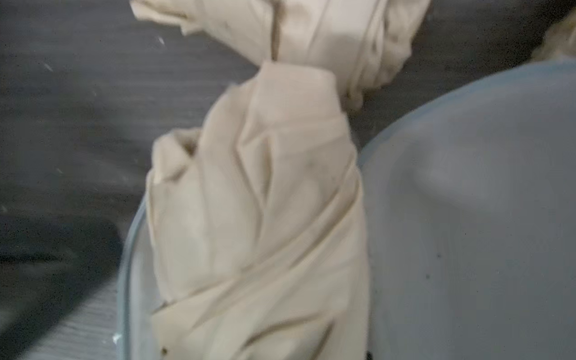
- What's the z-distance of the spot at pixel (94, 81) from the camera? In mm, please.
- 138 mm
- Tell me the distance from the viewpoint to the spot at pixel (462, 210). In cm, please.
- 9.5 cm
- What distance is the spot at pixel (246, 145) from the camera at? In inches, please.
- 2.4 in
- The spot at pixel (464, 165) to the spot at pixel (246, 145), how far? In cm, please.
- 6.8 cm
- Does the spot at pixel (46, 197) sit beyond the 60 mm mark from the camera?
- yes
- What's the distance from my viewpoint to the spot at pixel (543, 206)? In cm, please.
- 9.0 cm
